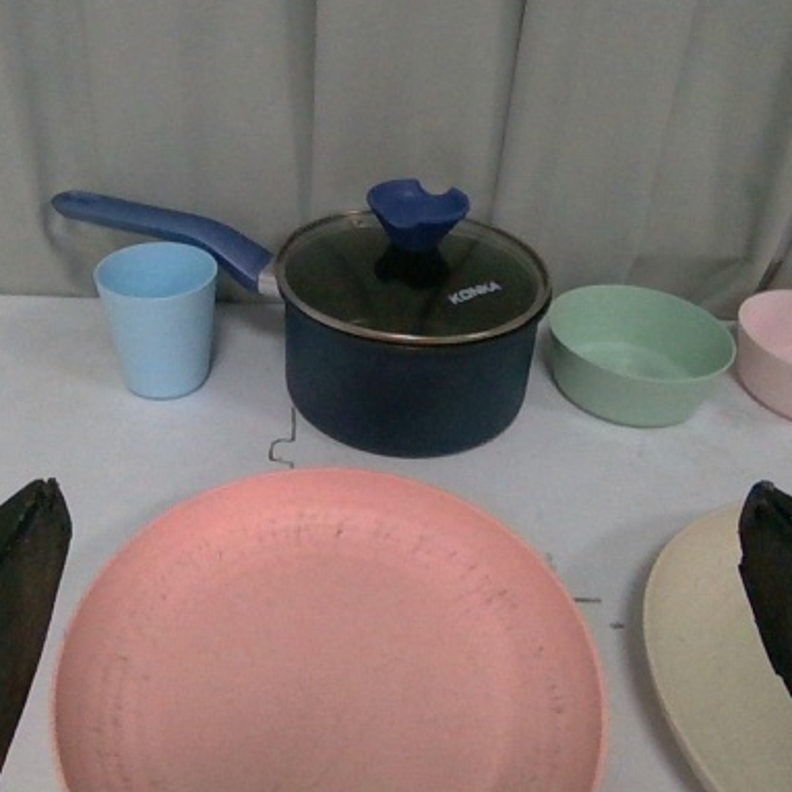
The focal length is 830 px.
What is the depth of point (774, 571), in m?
0.09
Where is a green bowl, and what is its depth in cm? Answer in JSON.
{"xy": [640, 354], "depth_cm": 59.2}
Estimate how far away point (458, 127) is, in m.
0.55
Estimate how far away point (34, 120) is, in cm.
55.2
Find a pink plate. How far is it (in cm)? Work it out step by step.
Location: (315, 631)
Edge pixels: (69, 632), (588, 632)
Size in the image = 588 − 69 = 519 px
Real size ≈ 22.3 cm
Depth = focal length × real size / size in the image = 830 × 22.3 / 519 = 35.7 cm
